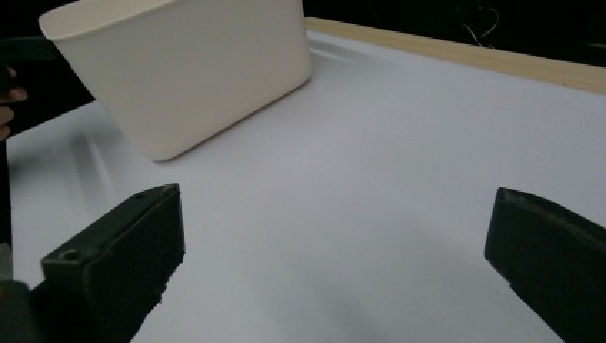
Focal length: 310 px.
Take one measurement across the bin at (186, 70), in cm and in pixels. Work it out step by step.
Physical size ≈ 24.5 cm
Edge pixels: (82, 80), (306, 80)
Size in the image = 306 - 82 = 224 px
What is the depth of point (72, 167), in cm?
38.7
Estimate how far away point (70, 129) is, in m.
0.464
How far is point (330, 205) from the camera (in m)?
0.258
